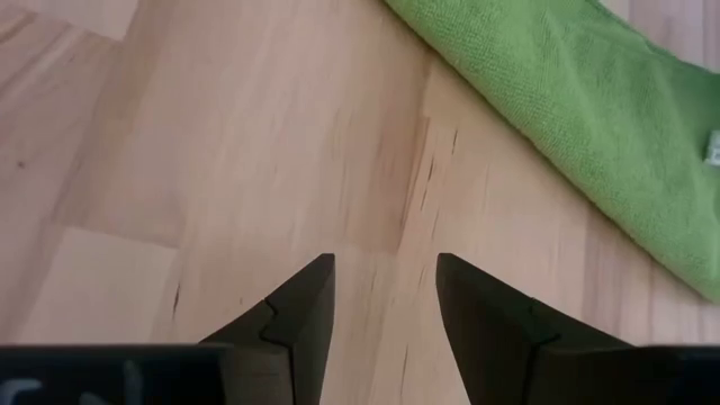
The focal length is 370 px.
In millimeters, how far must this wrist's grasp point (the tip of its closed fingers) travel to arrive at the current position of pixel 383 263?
63

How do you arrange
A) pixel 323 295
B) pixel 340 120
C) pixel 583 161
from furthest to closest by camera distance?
1. pixel 583 161
2. pixel 340 120
3. pixel 323 295

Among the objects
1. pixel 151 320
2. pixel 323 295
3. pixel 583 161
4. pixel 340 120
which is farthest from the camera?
pixel 583 161

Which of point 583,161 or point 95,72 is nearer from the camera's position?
point 95,72

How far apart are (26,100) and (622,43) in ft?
1.011

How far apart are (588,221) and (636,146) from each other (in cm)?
5.1

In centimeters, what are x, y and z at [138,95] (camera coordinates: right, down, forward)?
(-9.2, -4.6, 15.3)

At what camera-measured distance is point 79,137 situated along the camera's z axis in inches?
5.66

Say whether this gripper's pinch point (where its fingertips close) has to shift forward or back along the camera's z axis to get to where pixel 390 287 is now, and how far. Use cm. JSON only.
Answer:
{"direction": "forward", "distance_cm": 6.2}

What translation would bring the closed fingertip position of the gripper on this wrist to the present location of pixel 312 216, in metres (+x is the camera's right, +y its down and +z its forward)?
(-0.031, -0.013, 0.056)

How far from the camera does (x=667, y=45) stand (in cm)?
25.6

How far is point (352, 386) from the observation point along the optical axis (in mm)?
159

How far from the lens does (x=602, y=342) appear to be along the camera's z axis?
0.059 metres

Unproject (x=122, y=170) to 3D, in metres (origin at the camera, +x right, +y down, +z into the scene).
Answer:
(-0.095, -0.014, 0.146)

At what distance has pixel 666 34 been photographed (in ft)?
0.846

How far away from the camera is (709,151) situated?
0.229 metres

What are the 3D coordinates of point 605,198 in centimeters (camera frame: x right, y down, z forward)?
(13.8, -0.4, 20.2)

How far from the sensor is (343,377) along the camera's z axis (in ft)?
0.520

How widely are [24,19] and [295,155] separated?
119 millimetres

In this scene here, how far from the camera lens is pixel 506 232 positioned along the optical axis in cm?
19.4

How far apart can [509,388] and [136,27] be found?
0.189 m

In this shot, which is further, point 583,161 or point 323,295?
point 583,161

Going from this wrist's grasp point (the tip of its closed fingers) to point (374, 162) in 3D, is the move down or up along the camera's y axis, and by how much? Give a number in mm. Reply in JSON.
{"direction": "up", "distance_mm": 39}

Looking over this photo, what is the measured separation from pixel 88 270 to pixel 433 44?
0.609ft

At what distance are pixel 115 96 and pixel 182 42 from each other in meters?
0.037

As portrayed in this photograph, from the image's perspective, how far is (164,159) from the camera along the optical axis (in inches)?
5.97
